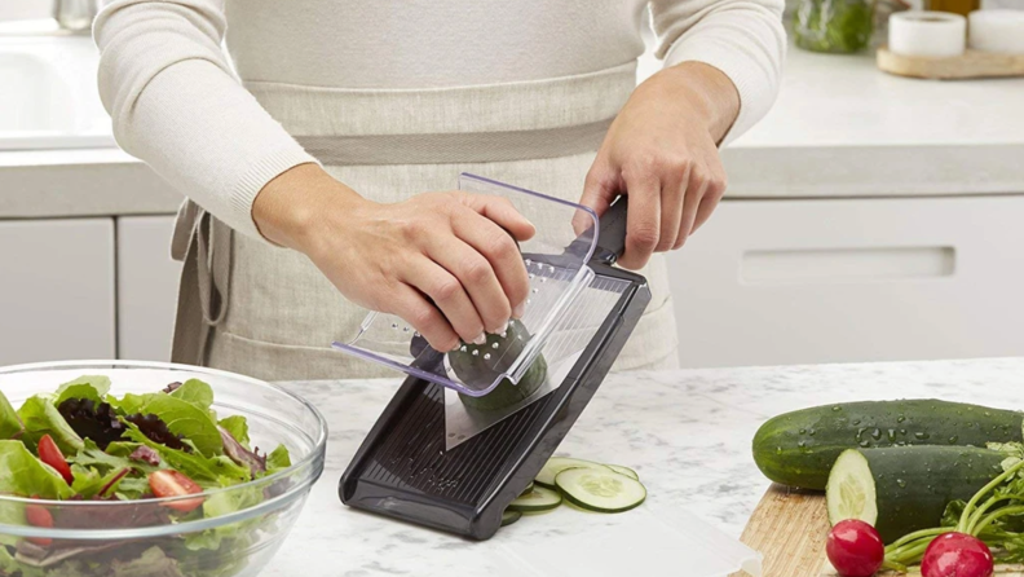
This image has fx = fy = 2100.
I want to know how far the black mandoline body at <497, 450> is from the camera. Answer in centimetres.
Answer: 129.8 cm
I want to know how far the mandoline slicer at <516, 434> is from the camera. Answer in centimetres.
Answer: 130.2 cm
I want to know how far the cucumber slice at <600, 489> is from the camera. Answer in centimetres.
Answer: 130.2 cm
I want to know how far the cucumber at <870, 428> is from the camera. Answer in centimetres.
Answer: 133.9 cm
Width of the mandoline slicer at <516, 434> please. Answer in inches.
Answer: 5.6 in
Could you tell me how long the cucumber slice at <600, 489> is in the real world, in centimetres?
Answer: 5.7 cm
